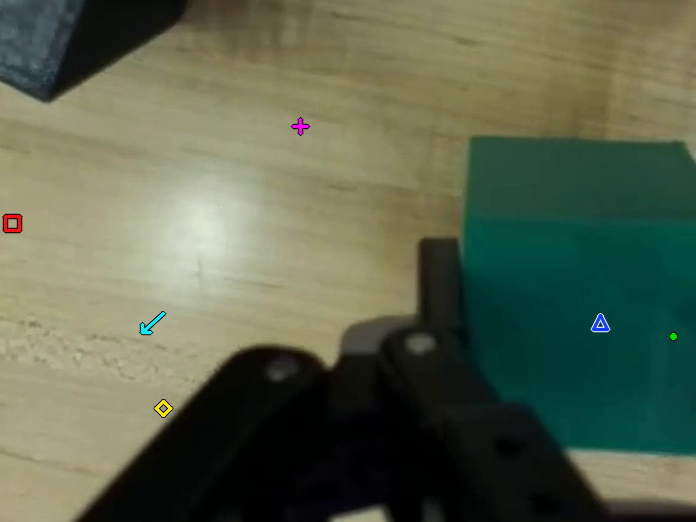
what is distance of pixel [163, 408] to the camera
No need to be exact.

28 centimetres.

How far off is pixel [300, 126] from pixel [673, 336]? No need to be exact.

12 centimetres.

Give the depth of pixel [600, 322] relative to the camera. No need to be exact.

15 centimetres.

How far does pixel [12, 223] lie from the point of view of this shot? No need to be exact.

26 centimetres.

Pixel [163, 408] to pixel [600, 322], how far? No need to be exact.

17 centimetres.

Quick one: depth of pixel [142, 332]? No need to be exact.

27 centimetres.

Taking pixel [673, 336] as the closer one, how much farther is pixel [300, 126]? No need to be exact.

8 centimetres.

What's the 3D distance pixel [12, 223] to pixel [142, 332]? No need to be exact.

5 centimetres.

